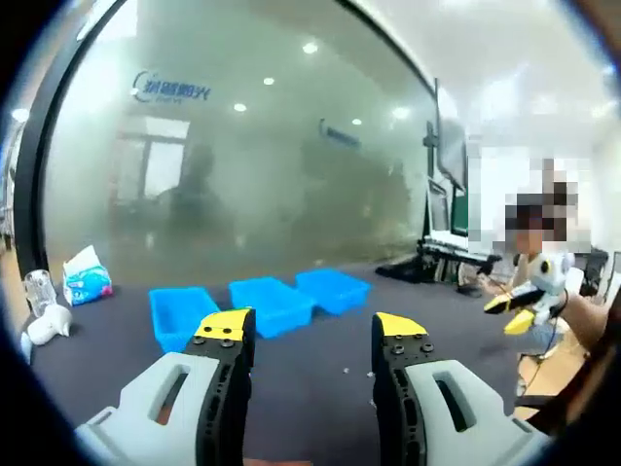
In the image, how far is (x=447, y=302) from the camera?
47.5cm

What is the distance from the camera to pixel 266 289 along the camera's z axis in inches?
17.71

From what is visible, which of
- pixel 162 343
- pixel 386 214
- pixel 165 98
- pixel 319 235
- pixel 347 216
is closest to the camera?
pixel 162 343

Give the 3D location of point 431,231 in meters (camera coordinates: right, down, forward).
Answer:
(0.460, -0.004, 0.691)

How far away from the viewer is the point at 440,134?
54.6 cm

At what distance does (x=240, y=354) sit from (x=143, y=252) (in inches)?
20.50

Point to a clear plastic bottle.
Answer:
(40,290)

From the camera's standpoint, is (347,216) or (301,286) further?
(347,216)

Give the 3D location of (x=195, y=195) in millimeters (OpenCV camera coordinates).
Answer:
(-300, -96, 471)

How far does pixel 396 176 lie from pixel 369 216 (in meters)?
0.328

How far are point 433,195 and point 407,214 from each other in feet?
1.487

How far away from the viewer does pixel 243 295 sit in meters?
0.403

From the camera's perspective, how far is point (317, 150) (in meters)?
0.689

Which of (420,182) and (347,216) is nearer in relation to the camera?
(347,216)

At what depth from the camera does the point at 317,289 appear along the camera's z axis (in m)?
0.470

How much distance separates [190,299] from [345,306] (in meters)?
0.337

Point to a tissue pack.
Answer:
(88,282)

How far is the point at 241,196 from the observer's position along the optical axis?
1.818 ft

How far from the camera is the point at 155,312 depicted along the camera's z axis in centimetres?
24.8
